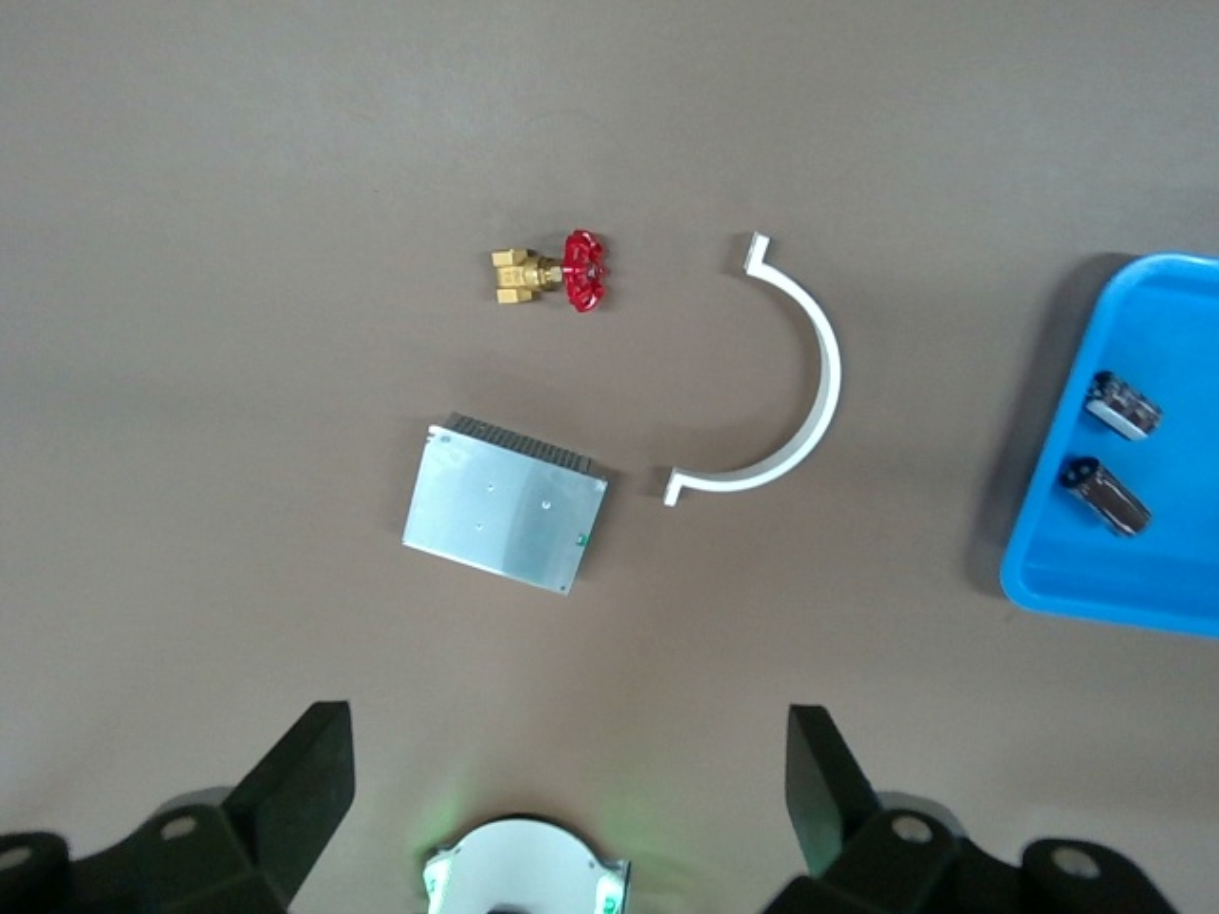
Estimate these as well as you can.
Which way should the camera pan to bring the white curved clip to the middle of the frame: left or right? Return JSON. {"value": "right"}
Which side of the photo is the white curved clip on, left or right? Return JSON. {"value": "right"}
